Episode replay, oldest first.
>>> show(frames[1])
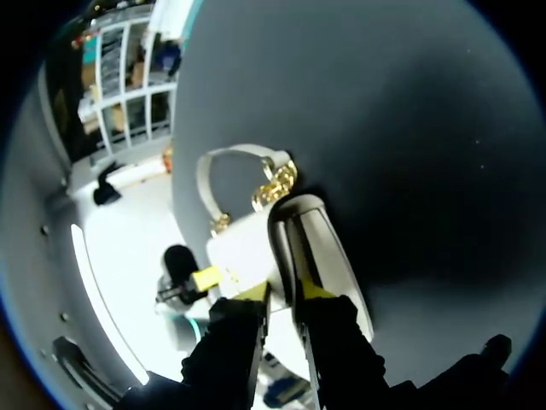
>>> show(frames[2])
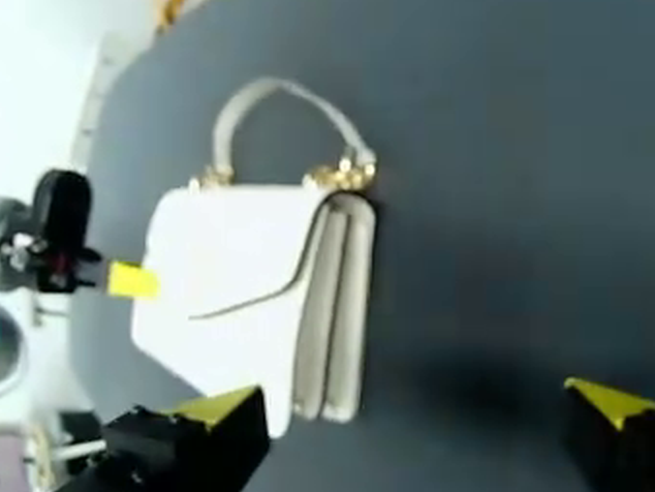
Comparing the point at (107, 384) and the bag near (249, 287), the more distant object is the point at (107, 384).
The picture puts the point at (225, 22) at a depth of 17.6in.
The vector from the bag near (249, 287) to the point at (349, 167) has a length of 3.7in.
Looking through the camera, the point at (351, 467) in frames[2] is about 9.1in away.
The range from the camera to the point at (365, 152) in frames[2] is 9.7in.
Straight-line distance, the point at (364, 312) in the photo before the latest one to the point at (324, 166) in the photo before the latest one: 4.4in.
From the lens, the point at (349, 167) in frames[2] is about 9.9in away.
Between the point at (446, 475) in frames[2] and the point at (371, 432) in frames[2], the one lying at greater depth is the point at (371, 432) in frames[2].
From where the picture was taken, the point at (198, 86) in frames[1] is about 7.7in away.
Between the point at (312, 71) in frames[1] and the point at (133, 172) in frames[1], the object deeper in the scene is the point at (133, 172) in frames[1].
